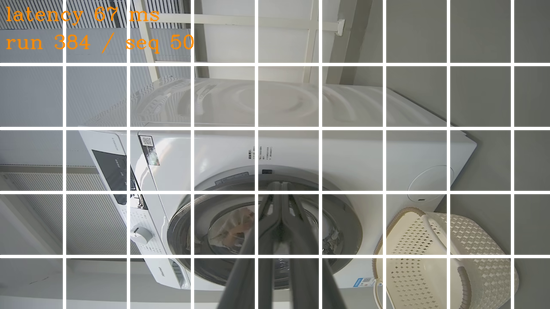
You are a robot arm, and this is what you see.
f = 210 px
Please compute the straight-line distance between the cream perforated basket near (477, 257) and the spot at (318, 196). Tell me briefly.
Straight line: 26.6 cm.
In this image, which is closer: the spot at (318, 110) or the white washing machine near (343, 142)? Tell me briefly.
The white washing machine near (343, 142) is in front.
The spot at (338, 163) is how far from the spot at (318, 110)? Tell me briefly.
14.1 cm or so.
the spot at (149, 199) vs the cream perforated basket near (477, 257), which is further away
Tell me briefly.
I think the spot at (149, 199).
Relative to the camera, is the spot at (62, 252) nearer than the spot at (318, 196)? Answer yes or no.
No
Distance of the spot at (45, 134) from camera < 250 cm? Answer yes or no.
Yes
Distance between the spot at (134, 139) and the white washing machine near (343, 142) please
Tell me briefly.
~37.6 cm
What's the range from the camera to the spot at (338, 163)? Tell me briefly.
Somewhere near 40.6 cm.
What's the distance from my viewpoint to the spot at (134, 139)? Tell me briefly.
36.8 cm.
